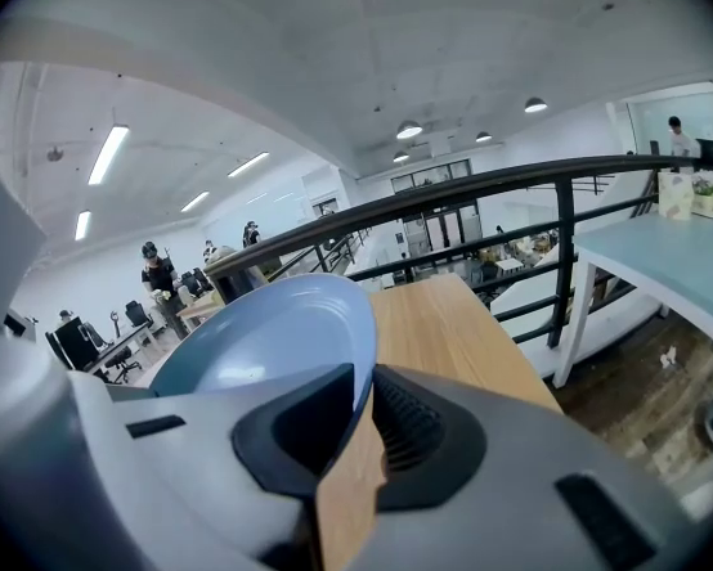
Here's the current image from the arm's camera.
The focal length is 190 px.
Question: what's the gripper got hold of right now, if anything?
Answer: The rim of a blue plate or shallow bowl.

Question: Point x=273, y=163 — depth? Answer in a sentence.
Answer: Point x=273, y=163 appears at a camera distance of 4.14 m.

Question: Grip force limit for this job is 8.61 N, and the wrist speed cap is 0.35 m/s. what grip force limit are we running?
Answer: The grip force limit is 8.61 N.

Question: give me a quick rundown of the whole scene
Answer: A gripper with black fingertips is holding a blue dish by its rim near a light wood tabletop. Behind it is a black railing overlooking a lower level, with a pale blue-green table on the right. Several people, desks and office chairs are in the bright white room, with lights on the ceiling.

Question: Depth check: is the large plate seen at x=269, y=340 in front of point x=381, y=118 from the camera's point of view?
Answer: yes

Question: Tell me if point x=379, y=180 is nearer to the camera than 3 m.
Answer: no

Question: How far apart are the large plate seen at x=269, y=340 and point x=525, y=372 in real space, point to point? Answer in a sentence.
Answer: The Euclidean distance from the large plate seen at x=269, y=340 to point x=525, y=372 measures 0.33 m.

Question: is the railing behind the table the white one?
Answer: No, the railing is black.

